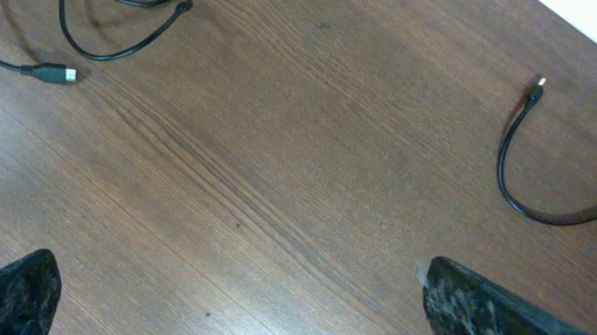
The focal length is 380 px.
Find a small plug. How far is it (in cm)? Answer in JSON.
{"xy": [53, 72], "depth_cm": 40.4}
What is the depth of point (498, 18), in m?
0.448
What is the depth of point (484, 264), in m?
0.413
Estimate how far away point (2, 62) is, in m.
0.405
